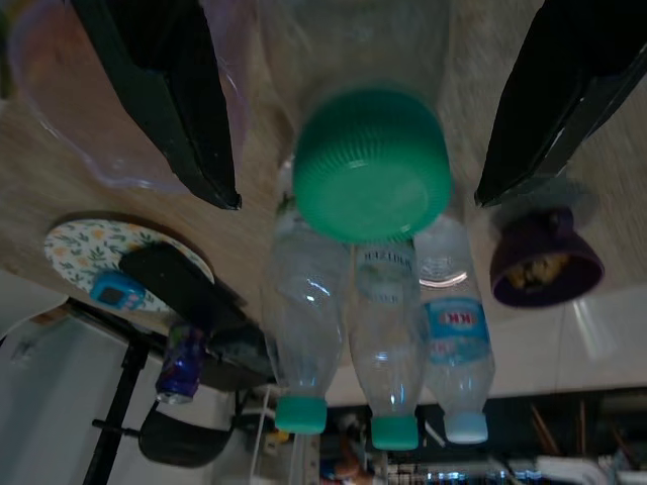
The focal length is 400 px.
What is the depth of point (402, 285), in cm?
30.1
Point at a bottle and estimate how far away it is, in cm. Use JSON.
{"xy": [387, 338], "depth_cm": 27.6}
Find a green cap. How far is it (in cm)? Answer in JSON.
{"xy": [299, 414], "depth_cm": 22.7}
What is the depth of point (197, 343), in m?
0.573
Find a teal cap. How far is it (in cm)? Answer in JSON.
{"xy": [394, 431], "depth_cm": 24.8}
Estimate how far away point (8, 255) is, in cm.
47.9
